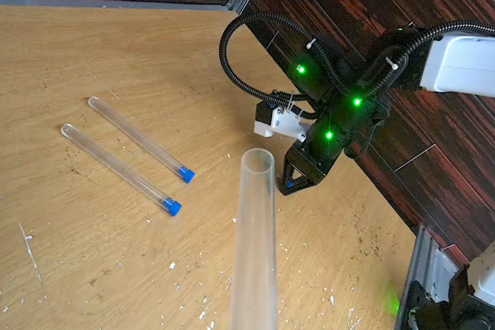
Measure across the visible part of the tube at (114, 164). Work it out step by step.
Actual size: about 16.4 cm
Edges: (62, 126), (178, 211)
Size in pixels = sqrt((178 - 62)^2 + (211 - 126)^2) = 144 px
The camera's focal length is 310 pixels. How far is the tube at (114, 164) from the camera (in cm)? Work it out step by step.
Distance = focal length * actual size / size in pixels = 310 * 16.4 / 144 = 35.3 cm
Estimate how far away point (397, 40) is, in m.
0.35
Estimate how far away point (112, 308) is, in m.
0.30
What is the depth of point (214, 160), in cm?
48.4
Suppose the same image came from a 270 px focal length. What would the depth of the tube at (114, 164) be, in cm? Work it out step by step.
Distance = focal length * actual size / size in pixels = 270 * 16.4 / 144 = 30.8 cm
